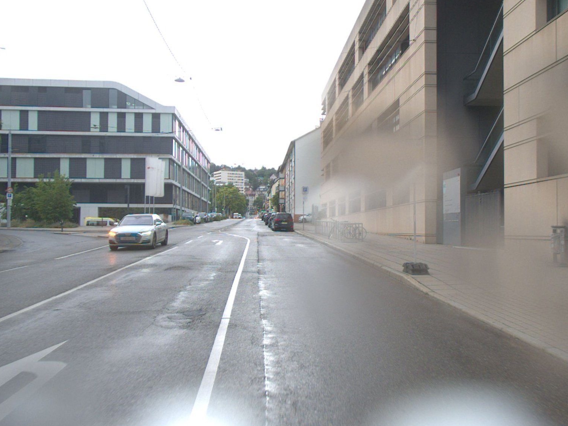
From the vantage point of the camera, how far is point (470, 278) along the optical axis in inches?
514

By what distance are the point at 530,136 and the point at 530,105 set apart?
0.88 m

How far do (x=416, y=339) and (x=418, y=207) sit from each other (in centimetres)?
2413

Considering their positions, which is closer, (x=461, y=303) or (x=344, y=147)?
(x=461, y=303)

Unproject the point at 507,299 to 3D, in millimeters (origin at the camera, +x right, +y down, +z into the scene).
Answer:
(3919, 1453, 10440)

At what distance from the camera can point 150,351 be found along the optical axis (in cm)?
690

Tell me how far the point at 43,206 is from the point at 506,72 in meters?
60.7

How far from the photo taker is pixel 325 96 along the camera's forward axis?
7220 cm

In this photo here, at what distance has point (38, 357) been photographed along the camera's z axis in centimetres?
670

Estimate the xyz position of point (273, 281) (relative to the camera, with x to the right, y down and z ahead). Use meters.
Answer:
(-0.23, 1.43, 13.26)

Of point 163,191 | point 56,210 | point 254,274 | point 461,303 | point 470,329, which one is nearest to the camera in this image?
point 470,329

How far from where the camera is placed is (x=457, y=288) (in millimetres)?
11876

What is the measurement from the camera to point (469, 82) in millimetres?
31643

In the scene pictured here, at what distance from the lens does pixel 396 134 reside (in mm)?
35916

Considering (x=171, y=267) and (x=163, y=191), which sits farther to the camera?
(x=163, y=191)

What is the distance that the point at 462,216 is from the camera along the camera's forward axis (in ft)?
82.7

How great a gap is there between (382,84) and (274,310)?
32.5 metres

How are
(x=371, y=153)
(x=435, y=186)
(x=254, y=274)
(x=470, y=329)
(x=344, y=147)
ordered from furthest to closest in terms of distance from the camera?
(x=344, y=147), (x=371, y=153), (x=435, y=186), (x=254, y=274), (x=470, y=329)

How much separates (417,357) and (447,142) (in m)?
26.6

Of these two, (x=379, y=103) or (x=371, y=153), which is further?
(x=371, y=153)

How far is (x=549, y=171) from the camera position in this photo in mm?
16901

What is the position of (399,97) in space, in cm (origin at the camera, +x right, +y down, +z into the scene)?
(676, -642, 3503)

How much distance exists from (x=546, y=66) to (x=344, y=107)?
41807 millimetres
